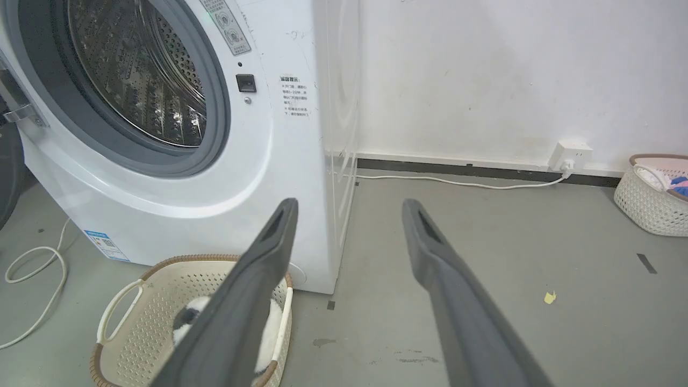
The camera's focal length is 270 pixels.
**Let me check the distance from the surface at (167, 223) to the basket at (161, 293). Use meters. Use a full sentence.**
The surface at (167, 223) and the basket at (161, 293) are 0.148 m apart.

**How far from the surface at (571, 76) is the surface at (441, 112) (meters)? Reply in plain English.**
Straight-line distance, the surface at (441, 112) to the surface at (571, 76): 0.364 m.

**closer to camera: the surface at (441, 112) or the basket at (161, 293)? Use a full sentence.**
Comparing how far the surface at (441, 112) and the basket at (161, 293) are from the camera, the nearer is the basket at (161, 293).

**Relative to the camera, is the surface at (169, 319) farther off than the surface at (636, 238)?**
No.

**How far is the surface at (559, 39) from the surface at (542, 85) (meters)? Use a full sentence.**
In the real scene, the surface at (559, 39) and the surface at (542, 85) are separated by 0.116 m, point to point.

